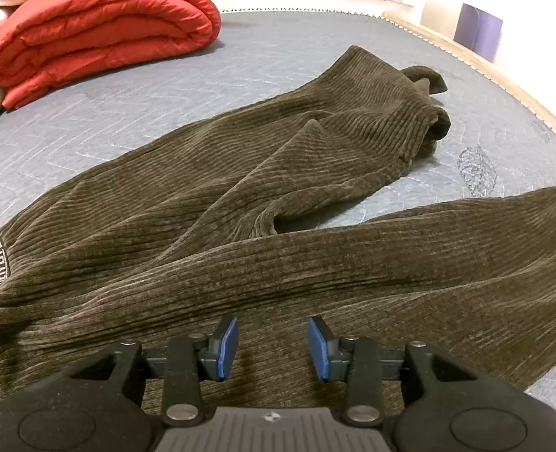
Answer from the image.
How far is point column 294, row 171 from point column 467, row 153 in centimetres? Digits only.
Answer: 33.2
how far away is point column 309, row 424 from the camera in this shot
[centimetres] Digits only.
Answer: 5.6
Is point column 472, row 119 less than 40 cm away from where the picture was taken?
Answer: Nope
Between point column 152, row 193 and point column 309, row 424, how far is it in centimetres? Digits only.
Answer: 30.7
